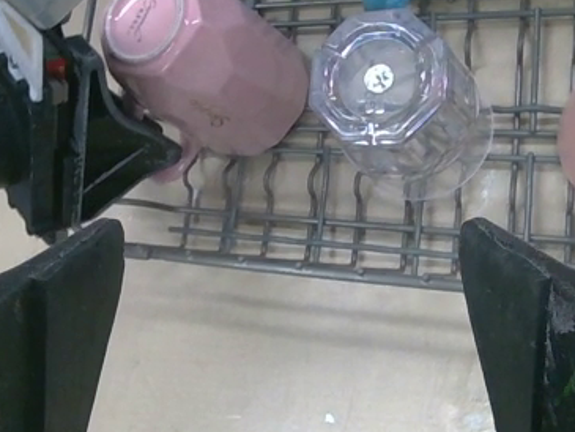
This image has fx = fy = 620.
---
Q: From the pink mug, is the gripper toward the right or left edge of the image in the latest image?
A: Right.
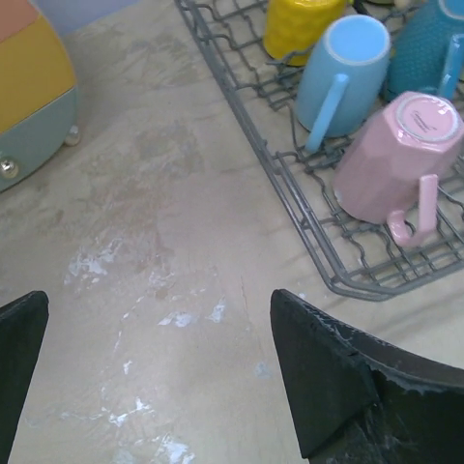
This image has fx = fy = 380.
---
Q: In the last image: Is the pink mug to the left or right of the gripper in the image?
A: Right.
